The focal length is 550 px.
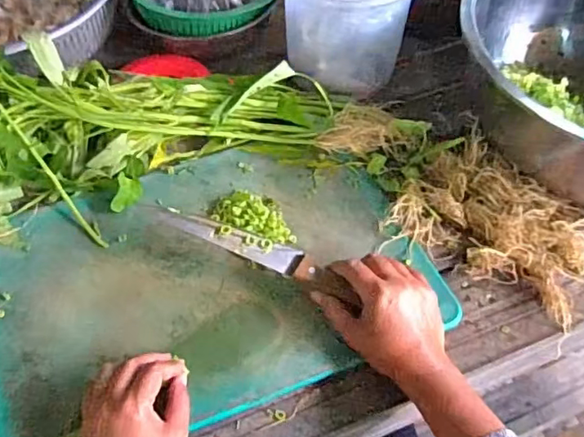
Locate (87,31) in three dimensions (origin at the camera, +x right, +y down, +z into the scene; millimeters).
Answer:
(-267, -245, 695)

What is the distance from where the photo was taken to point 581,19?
0.692m

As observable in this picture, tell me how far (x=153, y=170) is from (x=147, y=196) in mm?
45

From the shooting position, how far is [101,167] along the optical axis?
2.036ft

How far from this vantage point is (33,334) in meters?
0.513

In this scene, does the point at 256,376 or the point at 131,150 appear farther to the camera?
the point at 131,150

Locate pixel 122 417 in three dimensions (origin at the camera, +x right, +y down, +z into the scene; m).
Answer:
(-0.131, 0.154, 0.414)

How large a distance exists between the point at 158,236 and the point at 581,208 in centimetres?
45.7

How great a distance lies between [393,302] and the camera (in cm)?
48.3

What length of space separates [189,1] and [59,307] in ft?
1.325

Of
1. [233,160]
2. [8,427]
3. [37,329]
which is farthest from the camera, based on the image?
[233,160]

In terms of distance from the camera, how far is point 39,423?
1.513 feet

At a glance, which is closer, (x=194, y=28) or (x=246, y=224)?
(x=246, y=224)

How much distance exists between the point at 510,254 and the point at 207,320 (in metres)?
0.314

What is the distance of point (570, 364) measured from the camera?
3.933 ft

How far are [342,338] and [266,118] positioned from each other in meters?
0.292

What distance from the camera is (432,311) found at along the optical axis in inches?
19.86

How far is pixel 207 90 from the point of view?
0.646 metres

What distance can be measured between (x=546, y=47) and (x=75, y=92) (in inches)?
23.40

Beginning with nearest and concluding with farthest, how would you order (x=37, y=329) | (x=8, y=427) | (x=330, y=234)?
(x=8, y=427)
(x=37, y=329)
(x=330, y=234)

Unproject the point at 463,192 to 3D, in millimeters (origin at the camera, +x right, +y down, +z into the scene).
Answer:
(186, -29, 613)

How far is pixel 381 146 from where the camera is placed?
664mm

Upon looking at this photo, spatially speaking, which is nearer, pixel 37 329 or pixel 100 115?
pixel 37 329
